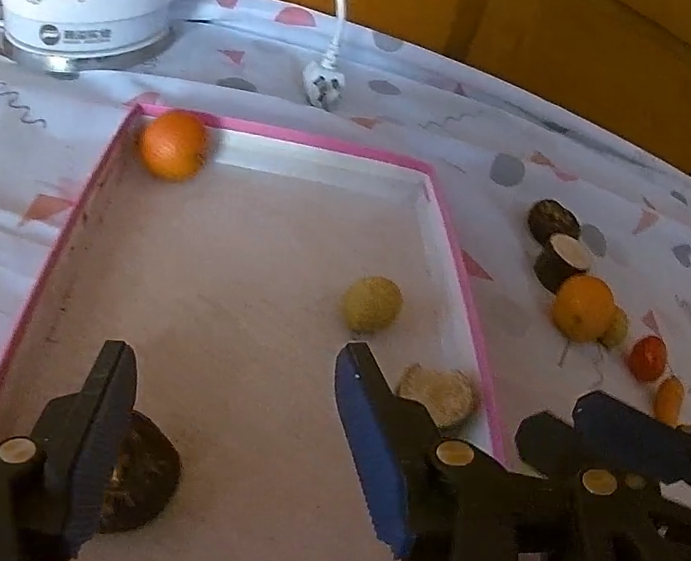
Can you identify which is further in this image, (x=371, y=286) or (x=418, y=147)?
(x=418, y=147)

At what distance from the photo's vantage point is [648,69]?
475 mm

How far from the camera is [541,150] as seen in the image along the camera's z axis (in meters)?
0.465

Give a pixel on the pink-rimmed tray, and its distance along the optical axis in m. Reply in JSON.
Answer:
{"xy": [293, 235], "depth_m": 0.274}

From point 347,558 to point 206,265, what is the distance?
0.495 feet

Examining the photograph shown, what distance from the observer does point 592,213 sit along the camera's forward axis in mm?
408

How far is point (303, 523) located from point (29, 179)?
228mm

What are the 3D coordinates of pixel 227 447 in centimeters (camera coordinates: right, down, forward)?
(-4.3, 6.6, 18.7)

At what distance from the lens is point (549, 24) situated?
0.456 metres

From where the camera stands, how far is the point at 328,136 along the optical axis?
0.324m

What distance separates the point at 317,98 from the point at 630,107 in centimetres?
39.2

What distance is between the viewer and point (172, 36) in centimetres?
39.6

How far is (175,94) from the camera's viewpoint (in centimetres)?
31.3

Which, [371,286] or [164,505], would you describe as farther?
[371,286]

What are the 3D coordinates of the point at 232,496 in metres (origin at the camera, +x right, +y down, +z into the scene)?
(-0.038, 0.082, 0.175)

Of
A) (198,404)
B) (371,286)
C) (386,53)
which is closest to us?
(198,404)

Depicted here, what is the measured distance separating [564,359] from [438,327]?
9.5cm

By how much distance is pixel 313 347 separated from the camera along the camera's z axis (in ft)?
0.758
